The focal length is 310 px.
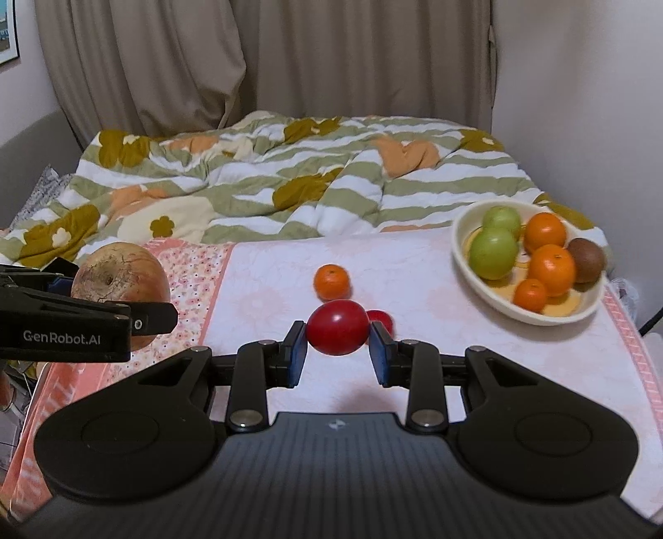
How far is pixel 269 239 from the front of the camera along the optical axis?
2.241 ft

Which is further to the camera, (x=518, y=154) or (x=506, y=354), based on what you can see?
(x=518, y=154)

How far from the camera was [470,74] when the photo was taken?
1.18 metres

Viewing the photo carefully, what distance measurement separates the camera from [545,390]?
2.26 inches

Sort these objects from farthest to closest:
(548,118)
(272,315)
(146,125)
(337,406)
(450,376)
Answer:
(146,125)
(548,118)
(272,315)
(337,406)
(450,376)

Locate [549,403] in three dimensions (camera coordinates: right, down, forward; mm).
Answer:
(49, 34, 52)

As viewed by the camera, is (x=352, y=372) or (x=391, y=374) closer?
(x=391, y=374)

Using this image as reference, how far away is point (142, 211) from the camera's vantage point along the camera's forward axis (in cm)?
72.7

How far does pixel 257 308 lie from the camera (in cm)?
30.6

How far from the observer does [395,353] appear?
0.10m

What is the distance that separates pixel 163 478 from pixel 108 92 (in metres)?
1.68

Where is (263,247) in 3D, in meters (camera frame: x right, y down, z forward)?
(-0.088, -0.010, 0.377)

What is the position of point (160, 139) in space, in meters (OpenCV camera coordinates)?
(-0.772, -0.509, 1.141)

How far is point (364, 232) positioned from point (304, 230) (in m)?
0.14

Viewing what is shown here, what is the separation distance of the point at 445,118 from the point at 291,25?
0.86 m

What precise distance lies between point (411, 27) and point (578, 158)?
87.4cm

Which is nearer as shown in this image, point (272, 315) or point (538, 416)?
point (538, 416)

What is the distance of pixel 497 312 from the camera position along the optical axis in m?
0.28

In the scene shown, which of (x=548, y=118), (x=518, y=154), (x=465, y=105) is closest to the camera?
(x=548, y=118)

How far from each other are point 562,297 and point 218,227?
70.7 centimetres

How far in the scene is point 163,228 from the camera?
2.305 ft

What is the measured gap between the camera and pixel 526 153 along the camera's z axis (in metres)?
1.00

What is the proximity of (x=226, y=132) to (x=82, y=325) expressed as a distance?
121.9cm
